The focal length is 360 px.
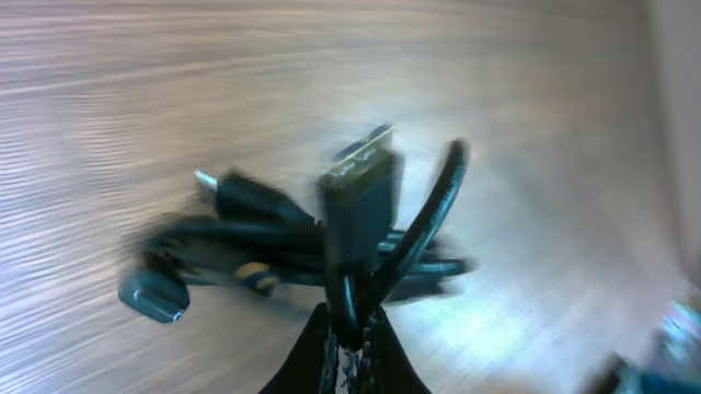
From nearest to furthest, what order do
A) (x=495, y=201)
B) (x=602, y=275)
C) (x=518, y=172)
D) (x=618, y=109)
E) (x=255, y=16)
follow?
(x=255, y=16), (x=495, y=201), (x=518, y=172), (x=602, y=275), (x=618, y=109)

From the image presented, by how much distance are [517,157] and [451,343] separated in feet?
0.677

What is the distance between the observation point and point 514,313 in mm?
367

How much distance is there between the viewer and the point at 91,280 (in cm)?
17.2

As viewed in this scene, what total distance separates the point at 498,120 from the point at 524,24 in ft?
0.431

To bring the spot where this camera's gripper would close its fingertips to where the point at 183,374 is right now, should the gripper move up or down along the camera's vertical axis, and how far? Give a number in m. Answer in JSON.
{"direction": "down", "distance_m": 0.063}

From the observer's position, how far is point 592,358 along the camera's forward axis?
46.2 cm

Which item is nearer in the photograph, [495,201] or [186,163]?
[186,163]

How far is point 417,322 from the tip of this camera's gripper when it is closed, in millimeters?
214

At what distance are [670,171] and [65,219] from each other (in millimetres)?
903

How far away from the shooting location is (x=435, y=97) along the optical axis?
1.030ft

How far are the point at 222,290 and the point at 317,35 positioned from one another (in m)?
0.182

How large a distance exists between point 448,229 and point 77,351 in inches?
10.49

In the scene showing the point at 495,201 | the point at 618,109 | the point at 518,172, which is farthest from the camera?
the point at 618,109

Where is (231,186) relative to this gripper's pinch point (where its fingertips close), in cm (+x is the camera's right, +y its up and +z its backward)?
(-6.7, 4.0, -10.6)

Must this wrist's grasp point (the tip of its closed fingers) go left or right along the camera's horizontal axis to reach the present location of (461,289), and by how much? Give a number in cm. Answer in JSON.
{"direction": "right", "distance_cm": 10.1}

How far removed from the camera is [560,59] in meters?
0.445

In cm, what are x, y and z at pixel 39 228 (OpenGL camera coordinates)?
(-14.4, -1.4, -16.2)

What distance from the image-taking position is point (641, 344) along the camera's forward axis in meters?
0.558

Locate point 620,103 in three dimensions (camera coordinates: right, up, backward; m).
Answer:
(0.419, 0.147, -0.546)

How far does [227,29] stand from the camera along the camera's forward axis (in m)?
0.215

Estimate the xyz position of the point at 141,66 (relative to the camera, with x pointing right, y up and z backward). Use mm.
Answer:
(-112, 71, -188)

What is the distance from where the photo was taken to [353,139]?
0.263 metres

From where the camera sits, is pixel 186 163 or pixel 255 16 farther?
pixel 255 16

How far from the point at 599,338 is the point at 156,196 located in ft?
1.840

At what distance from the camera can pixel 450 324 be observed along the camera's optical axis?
1.024 feet

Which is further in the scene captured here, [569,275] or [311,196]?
[569,275]
